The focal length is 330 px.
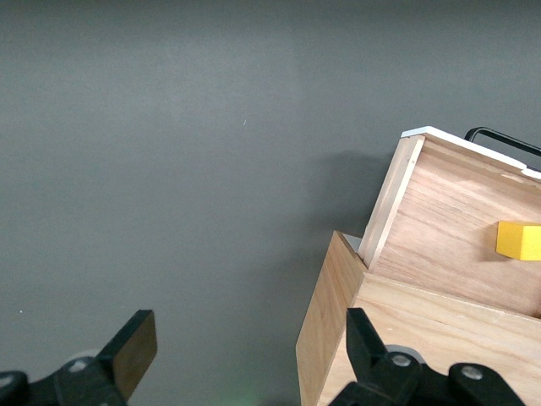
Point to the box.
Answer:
(422, 348)

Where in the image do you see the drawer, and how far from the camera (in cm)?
(449,227), 49.5 cm

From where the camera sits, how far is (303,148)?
58.0cm

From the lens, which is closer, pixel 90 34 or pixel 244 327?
pixel 90 34

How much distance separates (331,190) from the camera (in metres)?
0.597

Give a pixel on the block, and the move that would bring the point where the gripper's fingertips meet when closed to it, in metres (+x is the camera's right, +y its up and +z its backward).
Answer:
(518,240), offset (0.358, 0.014, -0.295)

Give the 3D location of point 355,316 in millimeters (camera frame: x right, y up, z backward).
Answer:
(35, -47, -140)

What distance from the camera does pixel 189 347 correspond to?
0.668 metres

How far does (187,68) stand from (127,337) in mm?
521

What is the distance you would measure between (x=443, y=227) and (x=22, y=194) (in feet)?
2.402

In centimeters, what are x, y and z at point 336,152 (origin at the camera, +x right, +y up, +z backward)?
(11.2, 9.6, -58.2)

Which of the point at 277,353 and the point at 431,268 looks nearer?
the point at 431,268

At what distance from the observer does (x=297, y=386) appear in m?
0.687

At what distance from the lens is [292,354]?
26.39 inches

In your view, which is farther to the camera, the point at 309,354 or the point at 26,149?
the point at 26,149

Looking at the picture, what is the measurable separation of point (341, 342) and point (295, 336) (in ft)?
0.832

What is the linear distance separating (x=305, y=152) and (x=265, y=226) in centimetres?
15.4

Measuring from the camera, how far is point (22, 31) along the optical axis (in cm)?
54.1

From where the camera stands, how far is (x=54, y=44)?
545 mm

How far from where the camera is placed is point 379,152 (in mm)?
582
